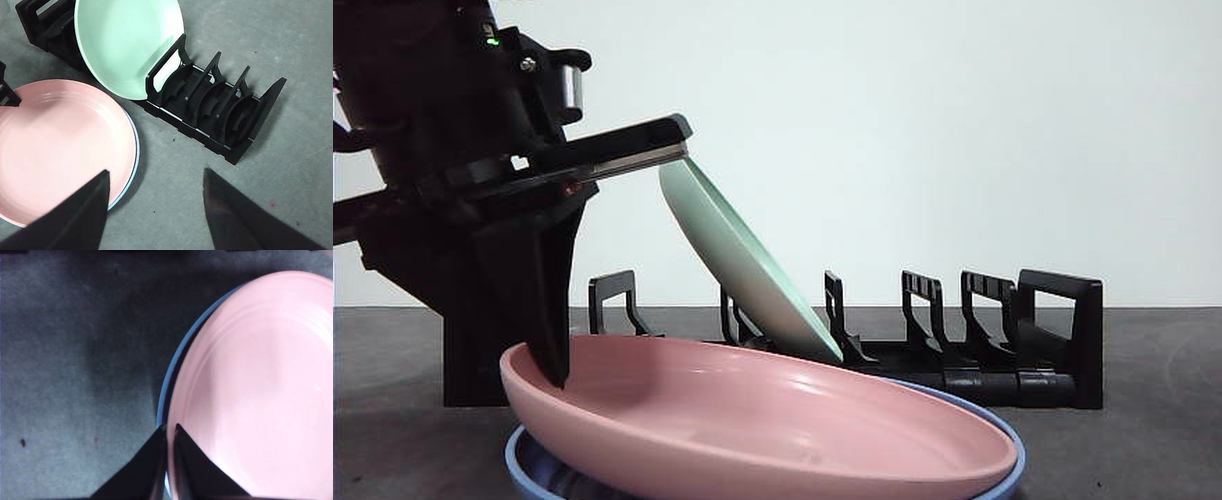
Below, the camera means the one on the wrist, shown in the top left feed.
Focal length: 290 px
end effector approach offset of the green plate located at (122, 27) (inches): 14
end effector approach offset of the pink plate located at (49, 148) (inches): 10
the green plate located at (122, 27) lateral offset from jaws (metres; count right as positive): -0.05
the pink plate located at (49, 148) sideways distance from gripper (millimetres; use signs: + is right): -149
